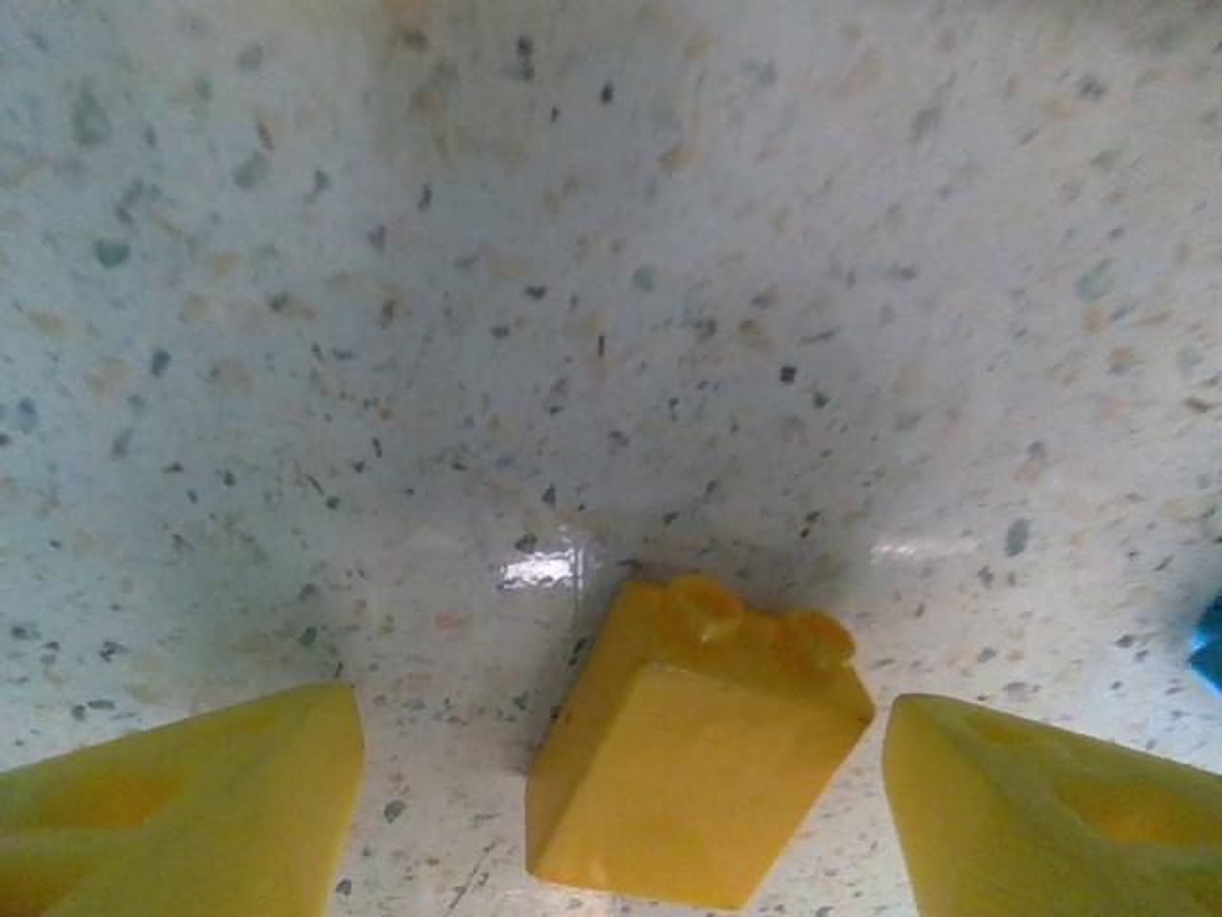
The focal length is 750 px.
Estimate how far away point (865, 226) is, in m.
0.078
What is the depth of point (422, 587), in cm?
9.2
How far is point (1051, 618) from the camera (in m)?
0.105
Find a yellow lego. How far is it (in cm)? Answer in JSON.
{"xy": [697, 746], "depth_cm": 8.7}
